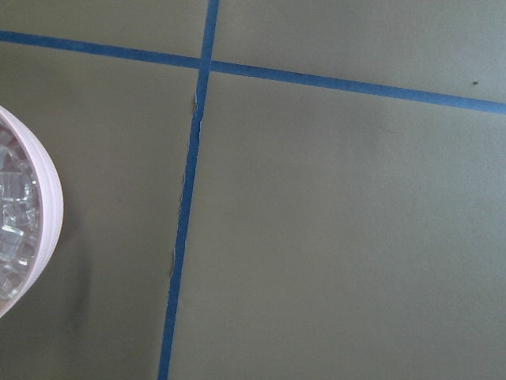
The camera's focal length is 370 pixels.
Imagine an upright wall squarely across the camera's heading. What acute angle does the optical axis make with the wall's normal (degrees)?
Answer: 87°
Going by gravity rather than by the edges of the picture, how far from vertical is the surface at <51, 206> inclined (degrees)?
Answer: 9°
